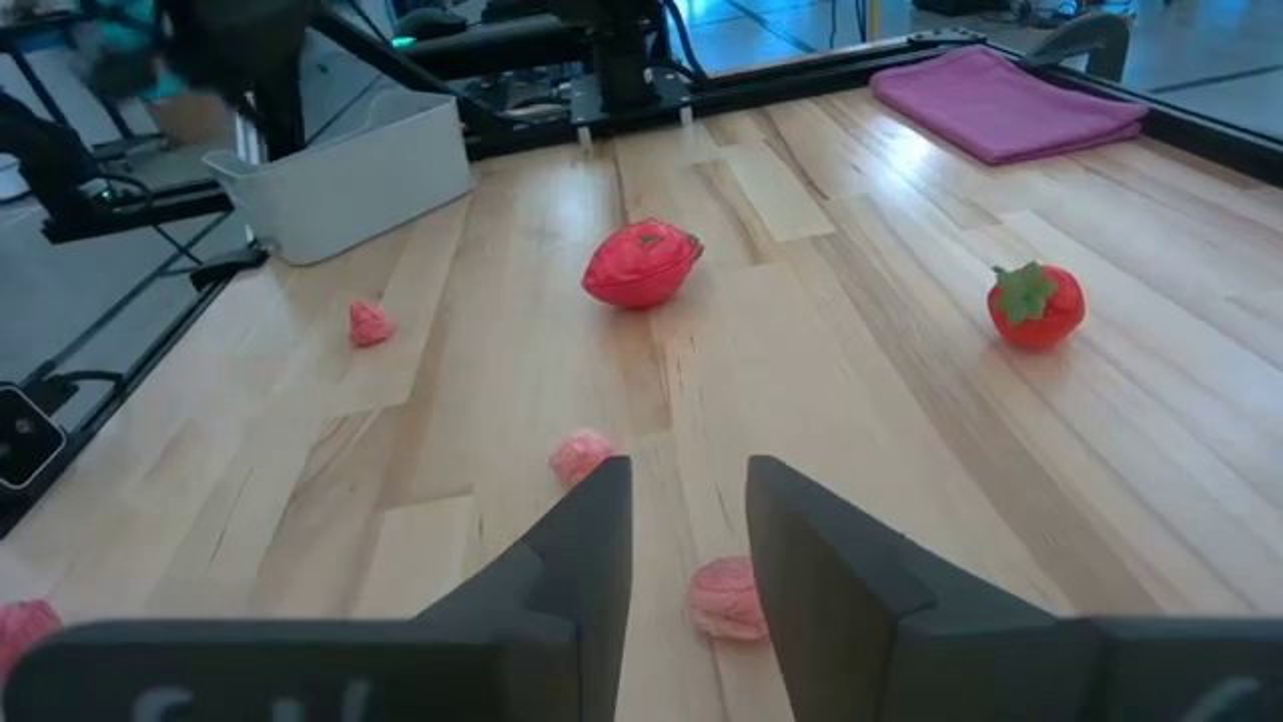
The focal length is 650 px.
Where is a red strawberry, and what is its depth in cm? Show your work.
Position in the image: (1035, 293)
Edges: (1031, 263), (1041, 349)
Span in the image = sqrt((1041 - 1031)^2 + (349 - 263)^2) = 87 px
Real span: about 4.1 cm
Distance = focal length * real span / span in the image = 650 * 4.1 / 87 = 30.6 cm
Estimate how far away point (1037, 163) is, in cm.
46.9
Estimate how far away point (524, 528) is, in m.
0.271
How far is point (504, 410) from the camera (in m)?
0.339
